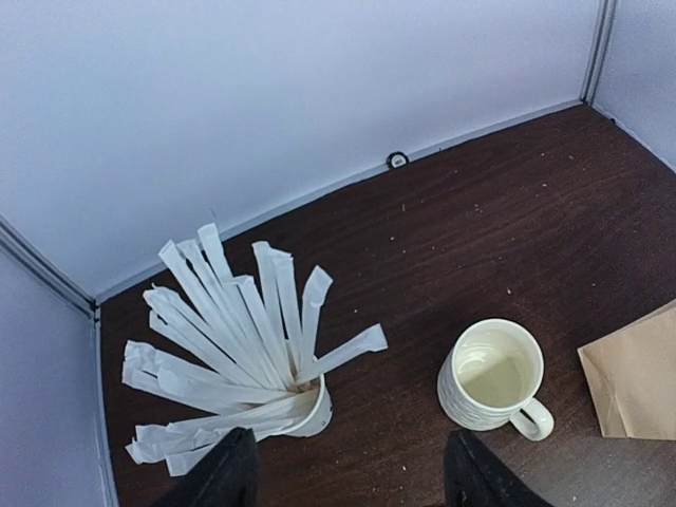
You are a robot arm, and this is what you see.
### Distance of the straw cup at [304, 414] from the lens? Answer in centimetres. Answer in JSON.
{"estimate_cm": 28.3}

### Is the surface at [91, 196] less than 88 cm away from where the picture was taken? Answer in JSON.
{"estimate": true}

### Length of the straight line joining the straw cup at [304, 414] and the surface at [555, 331]? Answer in centimetres. Answer in JSON.
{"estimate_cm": 31.2}

### What is the true 3D distance from the surface at [206, 476] to the surface at [187, 353]? Answer in centimetres. Answer in JSON.
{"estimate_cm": 43.6}

